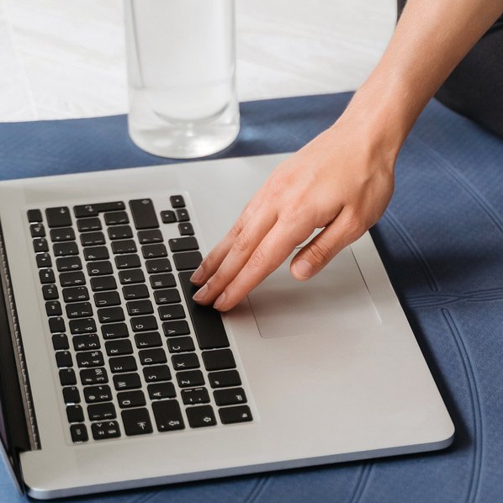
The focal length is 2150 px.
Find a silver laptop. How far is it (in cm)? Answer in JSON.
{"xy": [132, 312], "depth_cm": 140.4}
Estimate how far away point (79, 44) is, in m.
1.85
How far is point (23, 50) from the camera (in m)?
1.83
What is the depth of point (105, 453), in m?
1.32
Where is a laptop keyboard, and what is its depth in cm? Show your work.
Position in the image: (132, 322)
Edges: (85, 204), (179, 431)
Apparent size = sqrt((179 - 85)^2 + (431 - 204)^2) = 246 px
Physical size ≈ 15.9 cm
Depth = focal length * physical size / apparent size = 2150 * 15.9 / 246 = 139.0 cm
